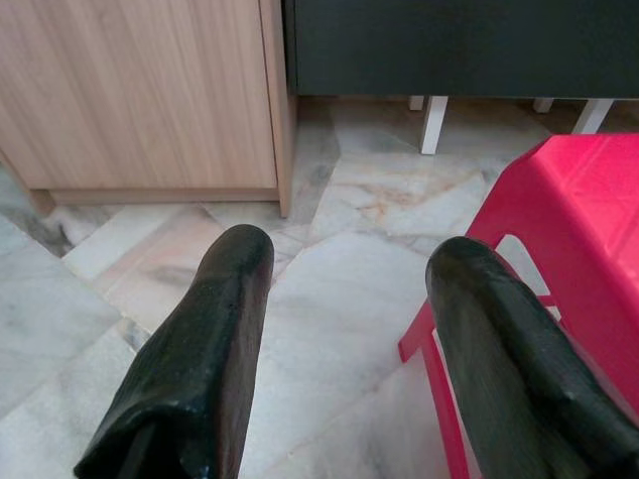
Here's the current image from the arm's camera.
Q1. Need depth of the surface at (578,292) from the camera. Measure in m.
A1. 0.290 meters

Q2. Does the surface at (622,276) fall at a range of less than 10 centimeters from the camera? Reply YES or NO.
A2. NO

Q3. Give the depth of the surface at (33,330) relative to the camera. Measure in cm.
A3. 74.7 centimeters

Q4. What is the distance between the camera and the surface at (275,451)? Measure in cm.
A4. 60.3 centimeters

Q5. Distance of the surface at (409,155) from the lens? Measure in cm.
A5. 112.4 centimeters

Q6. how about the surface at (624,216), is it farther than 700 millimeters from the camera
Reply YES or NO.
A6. NO

